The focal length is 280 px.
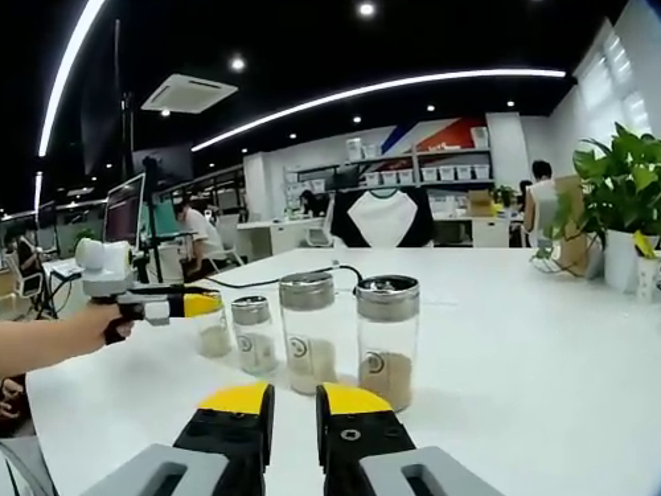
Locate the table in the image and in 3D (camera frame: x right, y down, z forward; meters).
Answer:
[509, 378], at (0.203, 0.138, 0.236)

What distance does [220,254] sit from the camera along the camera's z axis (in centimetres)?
249.3

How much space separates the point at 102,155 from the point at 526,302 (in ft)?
4.30

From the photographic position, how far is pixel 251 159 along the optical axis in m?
5.58

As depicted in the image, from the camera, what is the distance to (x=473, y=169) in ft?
14.04

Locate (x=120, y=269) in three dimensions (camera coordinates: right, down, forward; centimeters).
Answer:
(-25.2, 2.4, 26.9)

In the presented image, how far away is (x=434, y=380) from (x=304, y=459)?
6.42 inches

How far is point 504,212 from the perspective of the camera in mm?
2451

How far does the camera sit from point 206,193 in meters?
5.50

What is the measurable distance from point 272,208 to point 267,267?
16.909 feet

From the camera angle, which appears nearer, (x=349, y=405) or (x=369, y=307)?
(x=349, y=405)

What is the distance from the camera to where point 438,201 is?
2948 millimetres

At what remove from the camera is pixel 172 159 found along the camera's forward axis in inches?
73.62

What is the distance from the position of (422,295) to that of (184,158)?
210.5 cm

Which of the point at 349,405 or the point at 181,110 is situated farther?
the point at 181,110

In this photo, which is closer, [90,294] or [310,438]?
[310,438]

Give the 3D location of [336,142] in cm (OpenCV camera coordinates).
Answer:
(16.3, -218.5, 550.2)

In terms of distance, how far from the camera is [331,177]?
13.384ft
